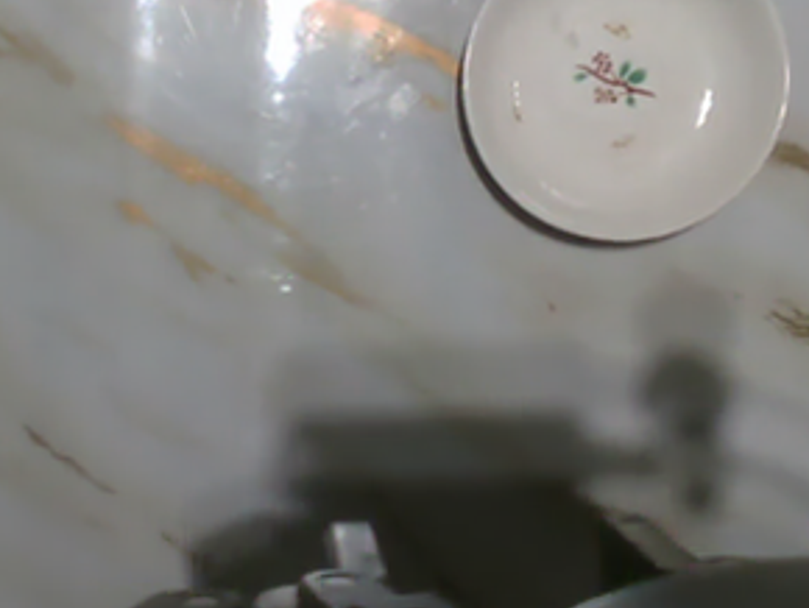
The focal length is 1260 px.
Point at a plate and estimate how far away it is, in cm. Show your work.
Pixel: (623, 96)
Edges: (464, 82), (788, 82)
Size in pixels = 788 − 464 = 324 px
Actual size ≈ 10.2 cm
Distance = focal length × actual size ÷ size in pixels = 1260 × 10.2 ÷ 324 = 39.7 cm
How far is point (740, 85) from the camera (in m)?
0.409
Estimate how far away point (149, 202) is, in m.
0.427
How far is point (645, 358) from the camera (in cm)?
42.7
